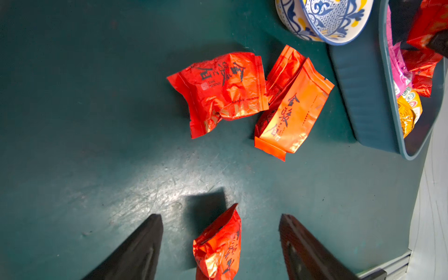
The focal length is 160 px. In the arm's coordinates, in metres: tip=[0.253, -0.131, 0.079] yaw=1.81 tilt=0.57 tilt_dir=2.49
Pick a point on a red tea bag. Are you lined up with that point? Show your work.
Red tea bag: pixel (221, 85)
Going straight down, the gripper lands at: (191, 181)
Gap right in the image: about 0.021 m
Gap up in the image: about 0.085 m
Image right, in the arm's axes = (cos(yaw), sin(yaw)) = (cos(1.81), sin(1.81)) = (-0.237, 0.972)
Image up, in the arm's axes = (-sin(yaw), cos(yaw)) = (-0.972, -0.237)
Move = gap right * image right + gap up * image up = 0.021 * (-0.237, 0.972) + 0.085 * (-0.972, -0.237) = (-0.088, 0.000) m
Goal = tip + move = (0.253, -0.131) + (-0.088, 0.000) = (0.165, -0.131) m
Length of the move = sqrt((-0.088)^2 + 0.000^2) = 0.088 m
Lined up (within 0.02 m)? 0.088 >= 0.02, so no
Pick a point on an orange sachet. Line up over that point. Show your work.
Orange sachet: pixel (283, 126)
Going straight down, the gripper lands at: (191, 181)
Gap right in the image: about 0.096 m
Gap up in the image: about 0.052 m
Image right, in the arm's axes = (cos(yaw), sin(yaw)) = (cos(1.81), sin(1.81)) = (-0.237, 0.972)
Image up, in the arm's axes = (-sin(yaw), cos(yaw)) = (-0.972, -0.237)
Move = gap right * image right + gap up * image up = 0.096 * (-0.237, 0.972) + 0.052 * (-0.972, -0.237) = (-0.073, 0.081) m
Goal = tip + move = (0.253, -0.131) + (-0.073, 0.081) = (0.180, -0.050) m
Length of the move = sqrt((-0.073)^2 + 0.081^2) = 0.109 m
Lined up already (within 0.02 m)? 0.109 >= 0.02, so no
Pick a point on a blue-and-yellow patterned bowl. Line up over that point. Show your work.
Blue-and-yellow patterned bowl: pixel (330, 21)
Going straight down, the gripper lands at: (191, 181)
Gap right in the image: about 0.159 m
Gap up in the image: about 0.163 m
Image right, in the arm's axes = (cos(yaw), sin(yaw)) = (cos(1.81), sin(1.81)) = (-0.237, 0.972)
Image up, in the arm's axes = (-sin(yaw), cos(yaw)) = (-0.972, -0.237)
Move = gap right * image right + gap up * image up = 0.159 * (-0.237, 0.972) + 0.163 * (-0.972, -0.237) = (-0.196, 0.116) m
Goal = tip + move = (0.253, -0.131) + (-0.196, 0.116) = (0.057, -0.015) m
Length of the move = sqrt((-0.196)^2 + 0.116^2) = 0.228 m
Lined up already (within 0.02 m)? 0.228 >= 0.02, so no
